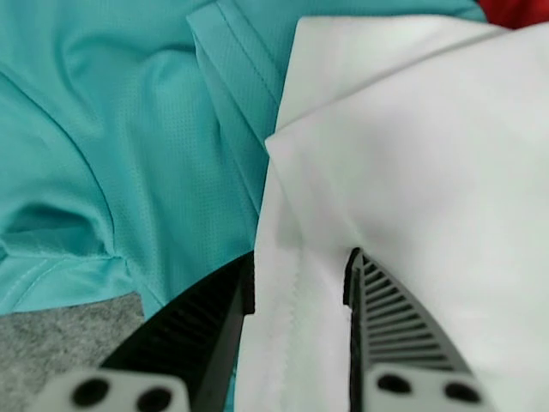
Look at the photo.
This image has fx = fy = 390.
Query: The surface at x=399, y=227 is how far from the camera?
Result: That's 0.142 m.
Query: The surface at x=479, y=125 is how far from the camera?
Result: That's 0.137 m.
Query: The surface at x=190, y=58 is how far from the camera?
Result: That's 0.165 m.
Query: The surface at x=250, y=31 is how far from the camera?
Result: That's 0.162 m.
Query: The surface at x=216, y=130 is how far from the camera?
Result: That's 0.167 m.
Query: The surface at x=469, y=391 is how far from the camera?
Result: That's 0.072 m.
